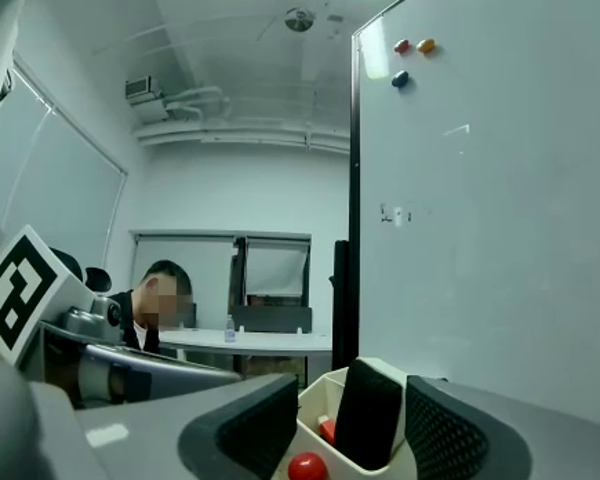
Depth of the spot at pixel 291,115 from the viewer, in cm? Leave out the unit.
250.5
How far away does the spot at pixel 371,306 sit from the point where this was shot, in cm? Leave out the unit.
22.5
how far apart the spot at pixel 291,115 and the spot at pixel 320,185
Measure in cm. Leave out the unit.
99.2
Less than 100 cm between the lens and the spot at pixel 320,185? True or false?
false
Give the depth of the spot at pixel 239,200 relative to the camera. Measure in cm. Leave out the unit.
236.4
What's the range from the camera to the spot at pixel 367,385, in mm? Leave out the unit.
111
